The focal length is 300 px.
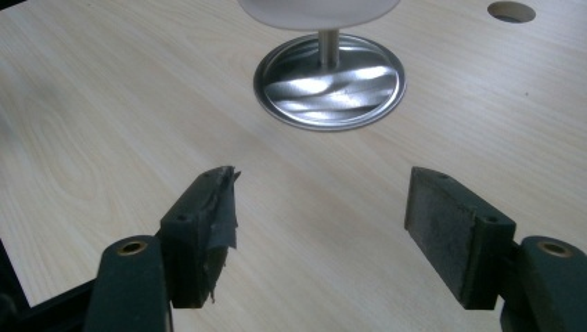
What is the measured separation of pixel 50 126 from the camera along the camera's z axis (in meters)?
0.286

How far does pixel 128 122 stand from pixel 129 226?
0.364 ft

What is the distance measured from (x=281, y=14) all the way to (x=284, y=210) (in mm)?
138

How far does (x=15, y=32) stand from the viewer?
390 millimetres

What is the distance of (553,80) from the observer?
0.895ft

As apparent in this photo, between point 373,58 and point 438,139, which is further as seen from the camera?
point 373,58

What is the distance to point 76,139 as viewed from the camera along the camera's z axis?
274mm

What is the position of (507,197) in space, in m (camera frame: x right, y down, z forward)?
(0.151, 0.022, 0.211)

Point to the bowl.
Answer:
[319,13]

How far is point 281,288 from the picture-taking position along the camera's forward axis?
187 millimetres

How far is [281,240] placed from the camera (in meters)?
0.205

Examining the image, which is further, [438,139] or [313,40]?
[313,40]

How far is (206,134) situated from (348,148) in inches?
4.84

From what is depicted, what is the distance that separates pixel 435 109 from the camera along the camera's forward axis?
0.860 feet

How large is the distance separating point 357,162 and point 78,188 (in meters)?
0.226

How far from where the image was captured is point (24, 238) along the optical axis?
0.221 m

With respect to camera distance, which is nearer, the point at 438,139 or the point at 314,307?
the point at 314,307

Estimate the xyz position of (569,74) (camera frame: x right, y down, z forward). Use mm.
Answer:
(255, -85, 276)
